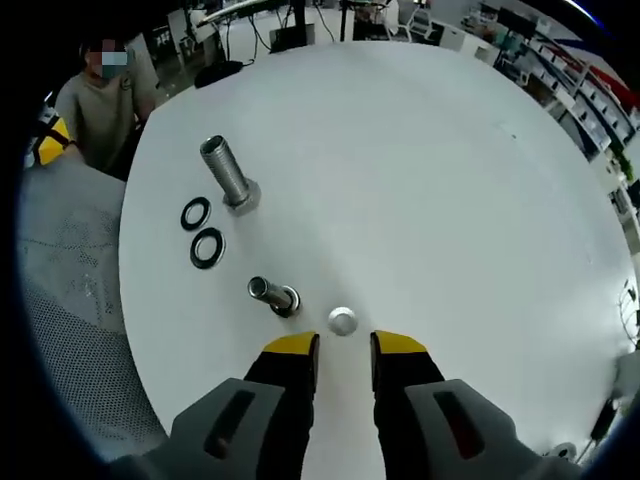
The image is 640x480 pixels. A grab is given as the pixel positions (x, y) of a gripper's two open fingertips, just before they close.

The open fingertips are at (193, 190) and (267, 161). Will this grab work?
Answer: Yes

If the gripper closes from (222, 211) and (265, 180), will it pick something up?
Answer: No

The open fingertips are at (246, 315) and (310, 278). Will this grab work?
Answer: Yes

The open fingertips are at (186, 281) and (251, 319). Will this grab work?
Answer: No

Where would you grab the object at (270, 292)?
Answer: [[245, 328], [311, 266]]

